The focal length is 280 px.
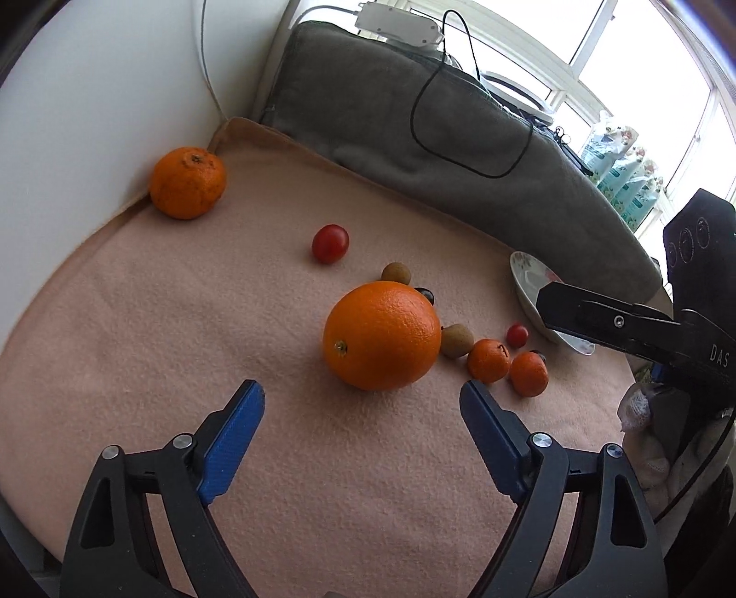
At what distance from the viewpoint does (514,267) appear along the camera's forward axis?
33.0 centimetres

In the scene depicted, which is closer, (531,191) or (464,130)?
(464,130)

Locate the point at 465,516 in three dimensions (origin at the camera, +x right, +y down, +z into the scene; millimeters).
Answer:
(62, 128, 128)

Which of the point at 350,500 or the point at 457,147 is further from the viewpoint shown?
the point at 457,147

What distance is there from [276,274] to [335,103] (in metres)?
0.257

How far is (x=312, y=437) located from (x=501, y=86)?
0.880m

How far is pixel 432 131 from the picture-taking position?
0.965 ft

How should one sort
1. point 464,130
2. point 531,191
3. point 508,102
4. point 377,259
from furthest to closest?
1. point 508,102
2. point 531,191
3. point 464,130
4. point 377,259

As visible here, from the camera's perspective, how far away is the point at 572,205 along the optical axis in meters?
0.316

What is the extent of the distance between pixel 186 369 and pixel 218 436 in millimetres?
78

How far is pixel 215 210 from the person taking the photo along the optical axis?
0.728 ft

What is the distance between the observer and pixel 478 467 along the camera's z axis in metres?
0.156

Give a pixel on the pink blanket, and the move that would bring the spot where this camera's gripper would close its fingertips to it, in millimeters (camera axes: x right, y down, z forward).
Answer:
(184, 345), offset (-102, -12, 7)

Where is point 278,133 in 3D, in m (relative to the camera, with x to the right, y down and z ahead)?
(-0.107, -0.217, 0.298)

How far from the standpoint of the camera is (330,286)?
0.217 metres

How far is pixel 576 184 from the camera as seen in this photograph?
29.6 cm

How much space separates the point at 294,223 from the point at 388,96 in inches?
8.16

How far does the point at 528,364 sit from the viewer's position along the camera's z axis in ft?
0.693
